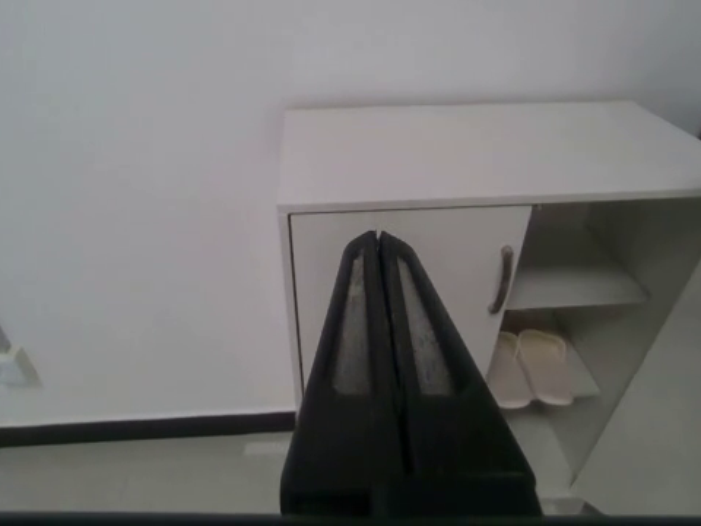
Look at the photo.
Q1. Which of the two, the shelf @ (574, 285) or the cabinet @ (500, 145), is further from the camera?
A1. I think the shelf.

Q2. Would pixel (612, 306) be farther from the viewpoint than pixel (257, 38)? Answer yes or no.
A2. Yes.

Q3. What's the distance from my viewpoint to pixel (104, 53) in mm?
A3. Looks like 717 mm.

Q4. what is distance of pixel (303, 341) to the camera
(in mm)
A4. Close to 632 mm.

Q5. Estimate the camera's range to pixel (32, 367). (in mm)
A5. About 1085 mm.

Q6. Tell me the distance from the camera to pixel (139, 402). (in mm)
A6. Pixel (139, 402) sits about 1188 mm away.

Q7. need distance pixel (257, 38) to the shelf @ (574, 285)
(in mm)
A7. I'd say 650 mm.

